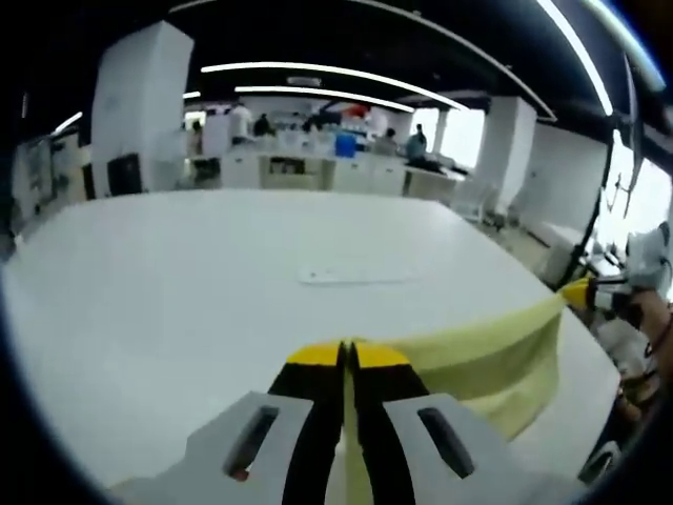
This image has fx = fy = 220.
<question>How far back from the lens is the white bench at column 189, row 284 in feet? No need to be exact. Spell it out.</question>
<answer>One foot.</answer>
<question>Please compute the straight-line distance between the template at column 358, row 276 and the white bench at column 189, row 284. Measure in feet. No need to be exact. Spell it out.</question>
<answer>One foot.</answer>
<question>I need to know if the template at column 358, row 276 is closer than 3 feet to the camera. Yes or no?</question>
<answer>Yes.</answer>
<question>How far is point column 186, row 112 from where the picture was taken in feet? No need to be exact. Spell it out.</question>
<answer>Fourteen feet.</answer>
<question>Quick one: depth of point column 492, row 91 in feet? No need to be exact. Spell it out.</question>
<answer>Ten feet.</answer>
